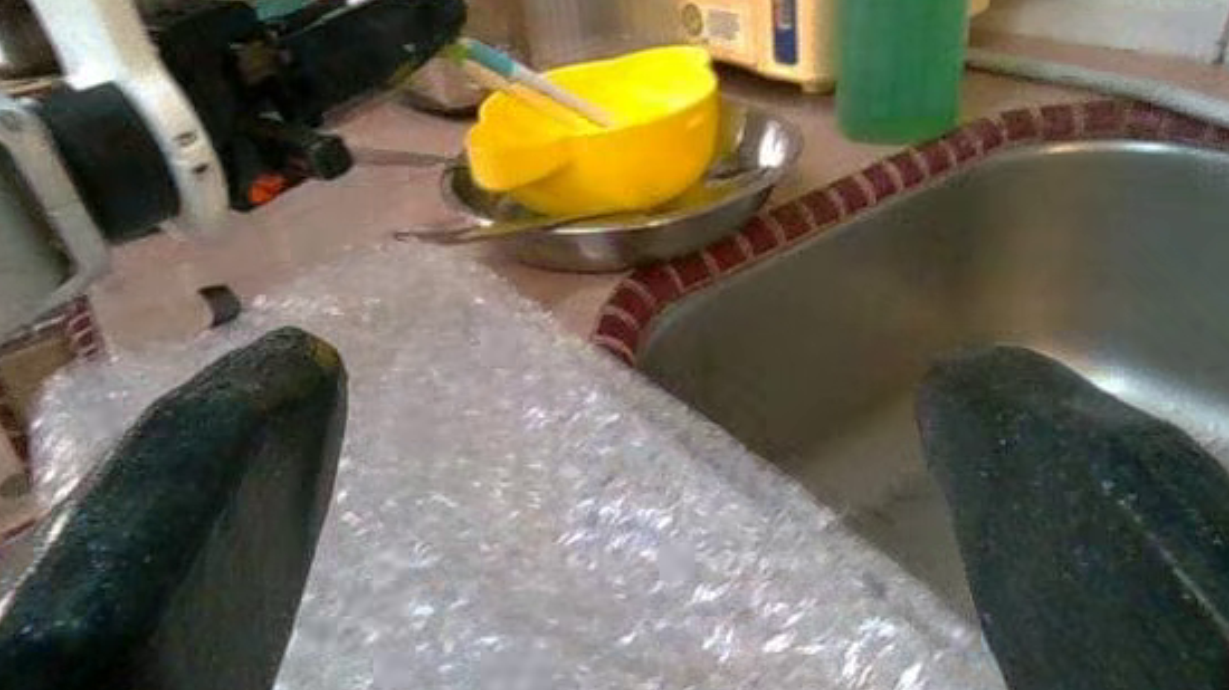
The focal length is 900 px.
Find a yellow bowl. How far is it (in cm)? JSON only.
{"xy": [564, 168], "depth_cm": 36.7}
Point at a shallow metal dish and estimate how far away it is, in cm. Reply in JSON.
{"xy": [633, 240], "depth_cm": 36.2}
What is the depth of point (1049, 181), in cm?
44.9
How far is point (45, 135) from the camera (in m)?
0.233
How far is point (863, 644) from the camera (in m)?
0.172
